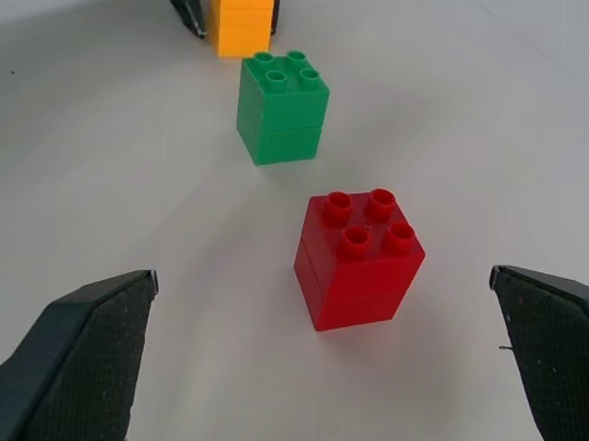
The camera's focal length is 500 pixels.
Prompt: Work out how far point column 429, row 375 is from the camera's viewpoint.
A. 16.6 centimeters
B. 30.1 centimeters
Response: A

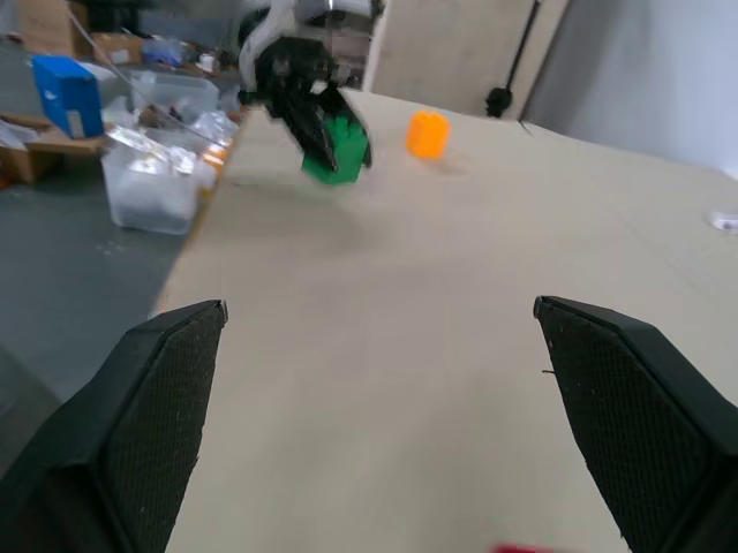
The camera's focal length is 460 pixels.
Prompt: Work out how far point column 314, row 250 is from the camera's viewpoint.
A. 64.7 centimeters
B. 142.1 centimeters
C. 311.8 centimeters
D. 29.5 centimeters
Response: D

